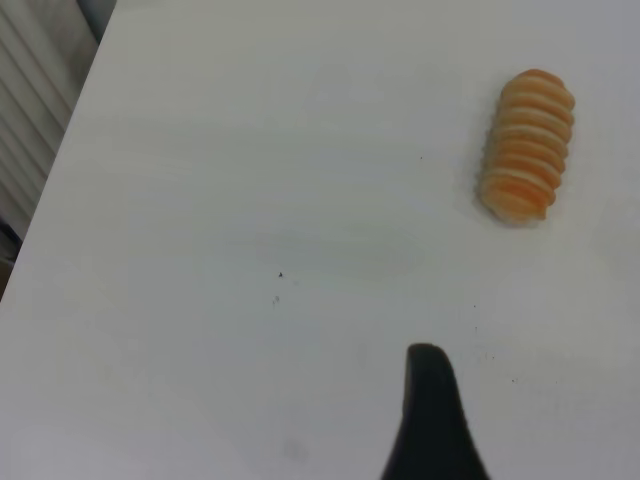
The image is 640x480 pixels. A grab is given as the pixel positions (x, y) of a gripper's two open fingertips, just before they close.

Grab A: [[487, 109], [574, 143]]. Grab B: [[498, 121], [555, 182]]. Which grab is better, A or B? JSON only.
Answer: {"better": "A", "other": "too_narrow"}

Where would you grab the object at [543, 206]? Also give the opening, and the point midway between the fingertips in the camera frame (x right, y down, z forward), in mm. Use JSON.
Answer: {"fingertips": [[476, 141], [576, 163]], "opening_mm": 84, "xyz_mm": [170, -81, 527]}

